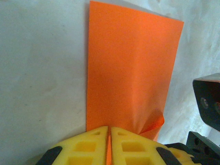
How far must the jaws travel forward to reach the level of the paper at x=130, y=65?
Estimated 0.6 in.
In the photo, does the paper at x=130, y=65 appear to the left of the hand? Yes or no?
No.
